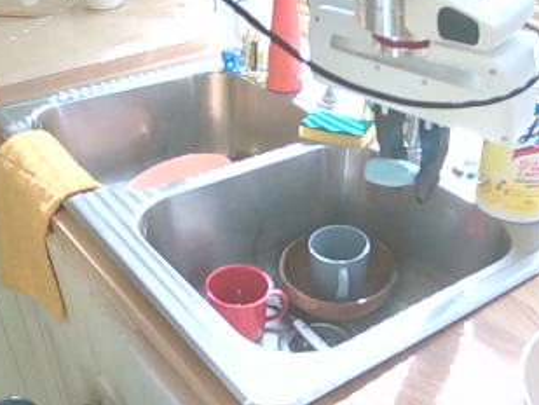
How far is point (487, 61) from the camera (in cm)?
46.6
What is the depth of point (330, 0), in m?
0.54
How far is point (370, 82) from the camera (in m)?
0.56
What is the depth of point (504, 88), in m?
0.47
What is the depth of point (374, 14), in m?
0.48
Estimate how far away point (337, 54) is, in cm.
56.7
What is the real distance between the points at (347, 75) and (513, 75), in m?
0.15
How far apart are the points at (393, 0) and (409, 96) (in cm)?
9.1
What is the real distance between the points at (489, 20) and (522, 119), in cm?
8.3
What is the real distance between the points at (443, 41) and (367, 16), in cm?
5.9
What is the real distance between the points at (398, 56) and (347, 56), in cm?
5.0
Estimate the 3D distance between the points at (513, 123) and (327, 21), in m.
0.17
